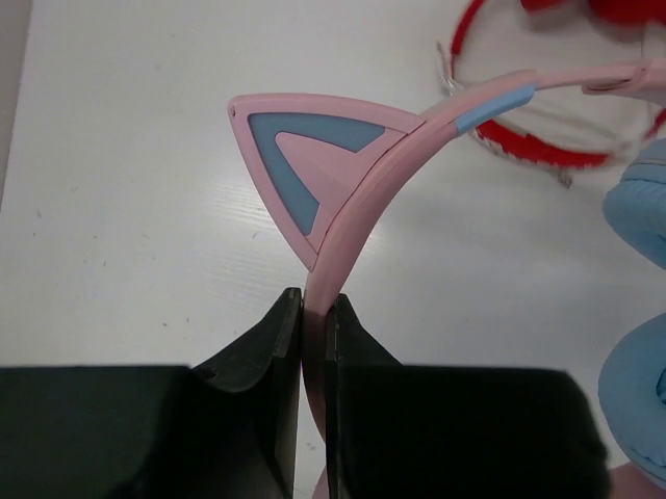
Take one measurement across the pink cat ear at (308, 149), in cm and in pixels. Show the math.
Physical size ≈ 3.9 cm
Endpoints: (238, 96), (356, 186)
Apparent size = √((356 - 238)² + (186 - 96)²) = 148 px
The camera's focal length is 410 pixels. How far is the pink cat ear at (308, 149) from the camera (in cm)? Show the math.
Distance = focal length · physical size / apparent size = 410 · 3.9 / 148 = 10.8 cm
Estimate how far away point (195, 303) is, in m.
0.407
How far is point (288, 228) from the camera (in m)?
0.116
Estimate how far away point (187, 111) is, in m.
0.398
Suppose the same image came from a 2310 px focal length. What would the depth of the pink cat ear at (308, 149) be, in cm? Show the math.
Distance = focal length · physical size / apparent size = 2310 · 3.9 / 148 = 60.9 cm
